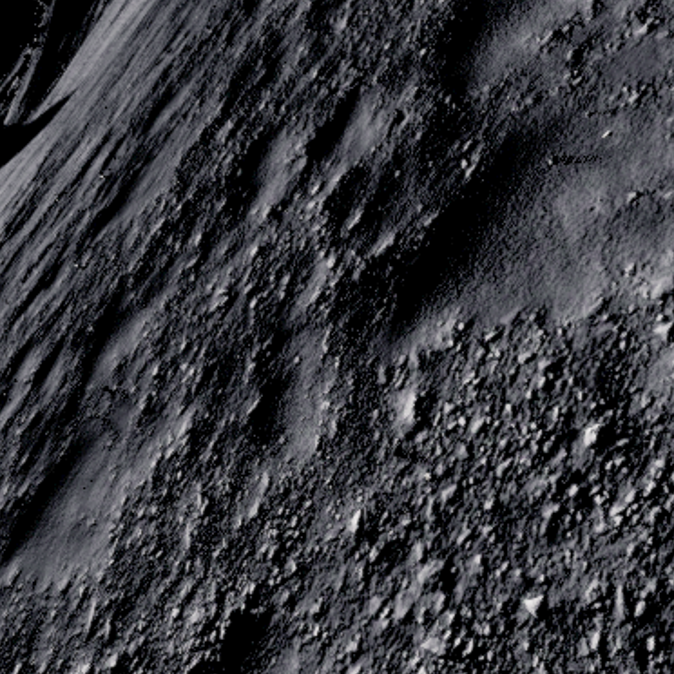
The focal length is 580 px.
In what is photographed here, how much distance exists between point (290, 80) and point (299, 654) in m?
4.93

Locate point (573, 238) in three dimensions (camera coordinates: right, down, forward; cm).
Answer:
(103, -42, 251)

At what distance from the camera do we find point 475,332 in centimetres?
262

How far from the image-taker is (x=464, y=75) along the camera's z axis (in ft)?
12.1

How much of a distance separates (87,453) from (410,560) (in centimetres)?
340

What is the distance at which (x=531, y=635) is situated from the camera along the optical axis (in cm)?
181

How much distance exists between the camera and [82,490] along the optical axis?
451 cm

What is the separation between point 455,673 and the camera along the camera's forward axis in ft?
6.28

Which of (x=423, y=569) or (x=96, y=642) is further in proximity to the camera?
(x=96, y=642)

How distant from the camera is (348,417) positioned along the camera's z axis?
2.91 meters

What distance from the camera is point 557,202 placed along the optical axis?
105 inches

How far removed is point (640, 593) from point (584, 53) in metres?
2.65

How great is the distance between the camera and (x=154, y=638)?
123 inches

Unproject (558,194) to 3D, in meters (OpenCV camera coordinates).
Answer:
(1.03, -0.65, 2.70)

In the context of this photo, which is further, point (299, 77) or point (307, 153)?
point (299, 77)

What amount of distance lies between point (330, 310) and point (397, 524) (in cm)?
145

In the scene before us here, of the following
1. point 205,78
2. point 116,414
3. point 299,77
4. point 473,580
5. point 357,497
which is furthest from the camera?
point 205,78

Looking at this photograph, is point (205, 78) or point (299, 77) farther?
point (205, 78)

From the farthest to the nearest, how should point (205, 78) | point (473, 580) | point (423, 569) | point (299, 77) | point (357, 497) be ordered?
1. point (205, 78)
2. point (299, 77)
3. point (357, 497)
4. point (423, 569)
5. point (473, 580)

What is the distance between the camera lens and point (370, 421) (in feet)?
9.17

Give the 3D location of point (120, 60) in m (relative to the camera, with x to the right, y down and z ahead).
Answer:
(-4.92, -6.24, 13.99)

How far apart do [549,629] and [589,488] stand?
0.48 meters

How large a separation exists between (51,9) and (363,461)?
4389 cm
